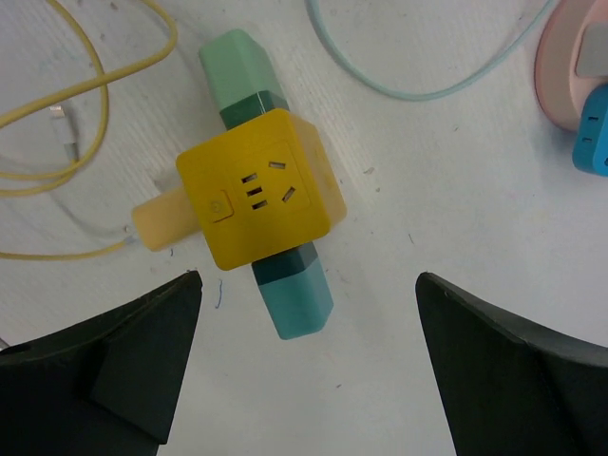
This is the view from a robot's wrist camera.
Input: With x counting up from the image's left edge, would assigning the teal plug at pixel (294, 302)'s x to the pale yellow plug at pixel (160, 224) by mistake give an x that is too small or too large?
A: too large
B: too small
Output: A
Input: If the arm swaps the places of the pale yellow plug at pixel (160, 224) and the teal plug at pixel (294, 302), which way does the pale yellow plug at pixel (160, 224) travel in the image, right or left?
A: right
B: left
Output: A
